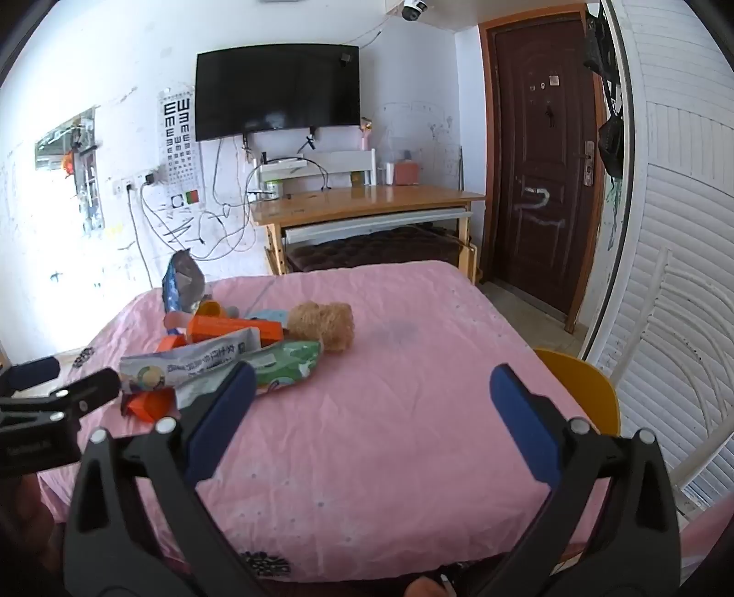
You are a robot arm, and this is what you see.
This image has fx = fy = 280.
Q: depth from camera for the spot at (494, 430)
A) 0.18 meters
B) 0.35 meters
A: A)
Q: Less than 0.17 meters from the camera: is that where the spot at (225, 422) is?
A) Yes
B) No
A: A)
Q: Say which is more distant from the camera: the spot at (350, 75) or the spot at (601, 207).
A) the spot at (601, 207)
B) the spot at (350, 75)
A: B)
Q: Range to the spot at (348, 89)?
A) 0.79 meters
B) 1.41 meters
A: B)
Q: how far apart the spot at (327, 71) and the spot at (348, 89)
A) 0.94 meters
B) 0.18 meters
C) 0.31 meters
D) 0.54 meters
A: B)
